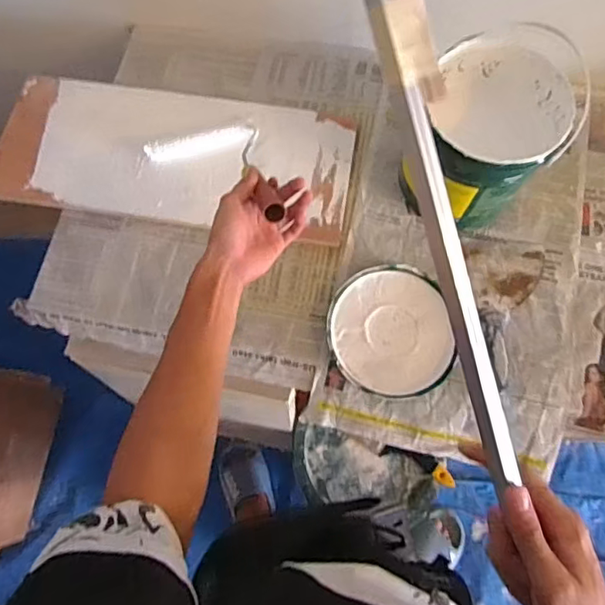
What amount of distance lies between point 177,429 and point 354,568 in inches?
6.92

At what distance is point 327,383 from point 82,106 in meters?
0.572

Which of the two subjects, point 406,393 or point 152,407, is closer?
point 152,407

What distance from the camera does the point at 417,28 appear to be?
0.292 m

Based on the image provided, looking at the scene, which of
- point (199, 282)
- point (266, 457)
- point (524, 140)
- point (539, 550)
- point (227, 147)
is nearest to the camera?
point (539, 550)

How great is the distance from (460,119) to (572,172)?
0.665ft

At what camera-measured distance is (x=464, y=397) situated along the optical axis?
0.714 meters

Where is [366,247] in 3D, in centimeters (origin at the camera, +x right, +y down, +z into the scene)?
(9.1, -8.3, 76.5)

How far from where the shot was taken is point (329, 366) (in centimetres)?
73.3

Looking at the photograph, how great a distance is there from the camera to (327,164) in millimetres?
781

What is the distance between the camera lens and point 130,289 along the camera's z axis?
29.74 inches

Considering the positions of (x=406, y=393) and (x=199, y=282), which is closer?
(x=199, y=282)

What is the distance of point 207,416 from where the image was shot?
49.4cm

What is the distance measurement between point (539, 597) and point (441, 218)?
252 mm

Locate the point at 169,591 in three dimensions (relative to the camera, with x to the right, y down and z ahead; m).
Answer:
(-0.079, 0.167, 0.347)

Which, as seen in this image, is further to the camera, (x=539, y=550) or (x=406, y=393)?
(x=406, y=393)

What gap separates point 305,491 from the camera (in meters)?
1.197

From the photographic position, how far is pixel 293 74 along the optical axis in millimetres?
841

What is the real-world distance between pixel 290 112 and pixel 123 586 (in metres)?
0.662

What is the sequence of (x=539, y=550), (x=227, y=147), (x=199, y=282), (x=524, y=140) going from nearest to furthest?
1. (x=539, y=550)
2. (x=199, y=282)
3. (x=524, y=140)
4. (x=227, y=147)

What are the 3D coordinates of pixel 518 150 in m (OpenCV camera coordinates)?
(0.292, -0.209, 0.706)

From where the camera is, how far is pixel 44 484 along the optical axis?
1.556 metres

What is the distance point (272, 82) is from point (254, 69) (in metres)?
0.040
